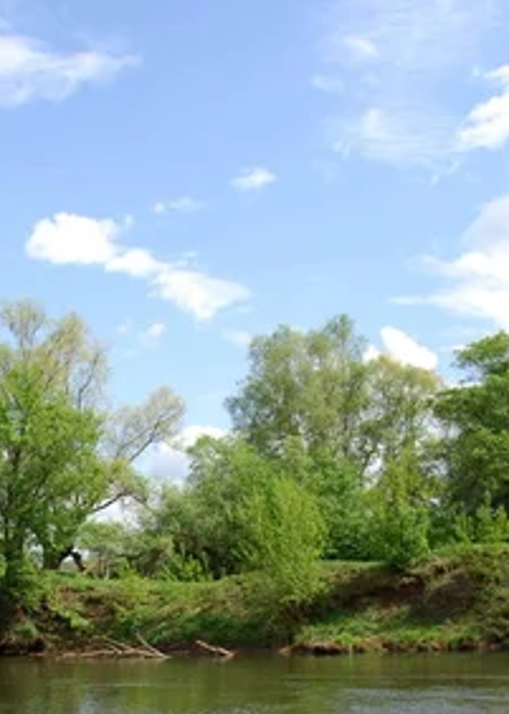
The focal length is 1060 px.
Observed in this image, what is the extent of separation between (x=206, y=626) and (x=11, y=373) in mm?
18108

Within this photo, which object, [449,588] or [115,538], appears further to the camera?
[115,538]

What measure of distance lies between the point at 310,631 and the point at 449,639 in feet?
24.3

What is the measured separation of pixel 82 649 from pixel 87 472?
10.0 metres

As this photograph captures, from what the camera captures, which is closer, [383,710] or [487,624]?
[383,710]

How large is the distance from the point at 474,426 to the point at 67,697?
129 feet

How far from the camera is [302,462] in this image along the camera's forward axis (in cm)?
6985

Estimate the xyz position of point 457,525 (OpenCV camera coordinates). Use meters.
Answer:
(11.19, 9.41, 59.22)

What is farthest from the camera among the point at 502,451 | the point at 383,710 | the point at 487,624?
the point at 502,451

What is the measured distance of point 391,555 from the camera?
2213 inches

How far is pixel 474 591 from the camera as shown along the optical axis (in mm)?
53726

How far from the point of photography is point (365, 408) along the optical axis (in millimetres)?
80575

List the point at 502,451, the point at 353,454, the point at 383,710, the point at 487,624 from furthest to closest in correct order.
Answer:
1. the point at 353,454
2. the point at 502,451
3. the point at 487,624
4. the point at 383,710

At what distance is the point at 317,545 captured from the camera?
192 feet

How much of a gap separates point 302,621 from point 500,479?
608 inches

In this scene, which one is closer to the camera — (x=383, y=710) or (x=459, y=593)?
(x=383, y=710)

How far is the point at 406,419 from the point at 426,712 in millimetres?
52697

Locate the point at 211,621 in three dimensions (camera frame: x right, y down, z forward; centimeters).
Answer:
(-237, 1469, 5791)

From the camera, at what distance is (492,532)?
57149mm

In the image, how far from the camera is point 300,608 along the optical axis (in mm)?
56511

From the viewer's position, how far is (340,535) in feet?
215

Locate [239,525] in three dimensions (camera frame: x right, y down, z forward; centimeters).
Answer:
(-96, 1064, 6630)

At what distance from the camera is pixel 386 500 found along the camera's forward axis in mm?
57946
